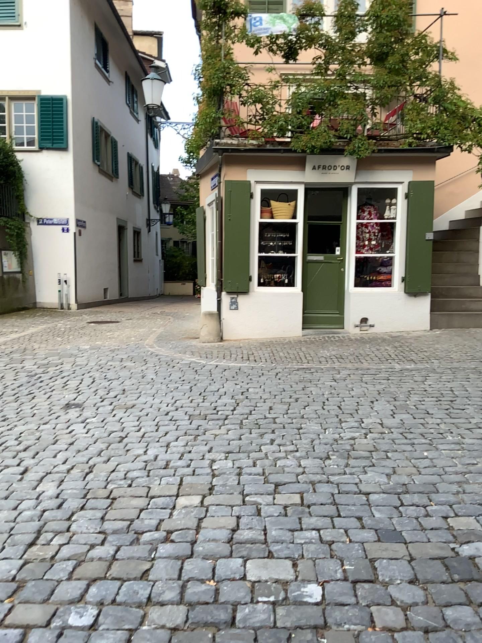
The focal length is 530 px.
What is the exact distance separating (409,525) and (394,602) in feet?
2.05

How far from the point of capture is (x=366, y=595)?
2109 millimetres

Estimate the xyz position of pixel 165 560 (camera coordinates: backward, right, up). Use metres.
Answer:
(-2.38, -0.34, -1.07)

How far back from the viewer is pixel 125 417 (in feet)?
14.6

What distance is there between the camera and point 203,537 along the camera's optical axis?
100 inches

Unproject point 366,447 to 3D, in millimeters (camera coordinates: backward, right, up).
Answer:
(-3666, 856, -876)

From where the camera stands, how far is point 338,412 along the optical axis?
4.48m

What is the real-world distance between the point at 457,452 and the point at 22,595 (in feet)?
8.85

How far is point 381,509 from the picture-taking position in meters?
2.79

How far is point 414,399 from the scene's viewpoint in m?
4.78

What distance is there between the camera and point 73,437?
157 inches

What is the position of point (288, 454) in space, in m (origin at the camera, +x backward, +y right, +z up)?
(-3.56, 0.31, -0.90)

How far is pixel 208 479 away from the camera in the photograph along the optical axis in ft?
10.5

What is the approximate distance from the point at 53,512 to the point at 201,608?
1.16 m

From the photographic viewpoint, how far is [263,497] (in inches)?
116

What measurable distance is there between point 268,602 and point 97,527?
1.02 meters
